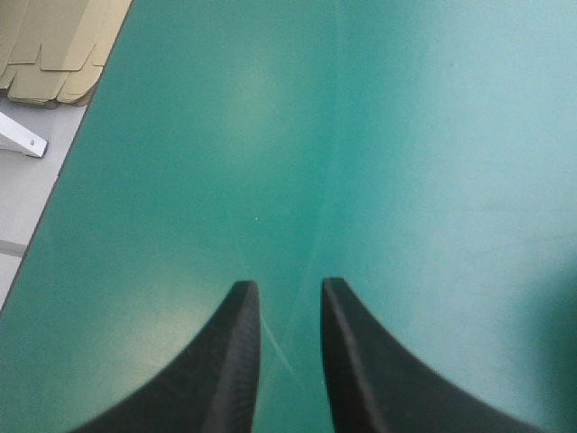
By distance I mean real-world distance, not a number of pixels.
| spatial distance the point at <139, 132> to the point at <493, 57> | 25.7 cm |
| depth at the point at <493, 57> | 30.9 cm |
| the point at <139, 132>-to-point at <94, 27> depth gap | 100.7 cm |
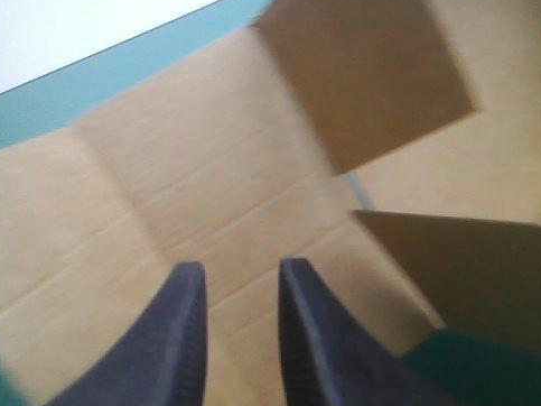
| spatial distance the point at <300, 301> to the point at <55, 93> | 51.6 cm |
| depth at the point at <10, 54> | 55.9 cm |
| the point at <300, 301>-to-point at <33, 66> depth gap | 45.7 cm |
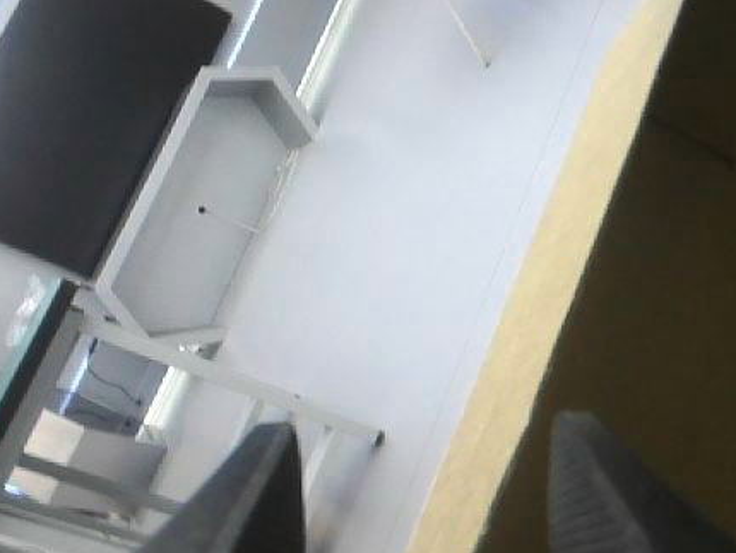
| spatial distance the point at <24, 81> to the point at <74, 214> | 74.0 cm |
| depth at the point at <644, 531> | 8.3 cm |
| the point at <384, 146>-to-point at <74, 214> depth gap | 96.3 cm |
